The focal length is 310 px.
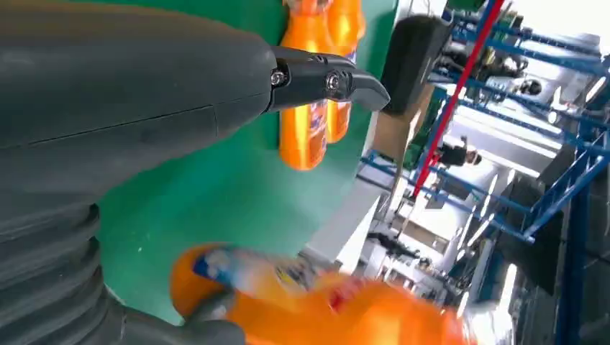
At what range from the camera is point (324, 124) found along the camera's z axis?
20.42 inches

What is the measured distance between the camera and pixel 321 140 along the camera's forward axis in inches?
20.90

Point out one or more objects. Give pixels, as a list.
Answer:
- held bottle [317,302]

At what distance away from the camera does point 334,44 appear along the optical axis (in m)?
0.430
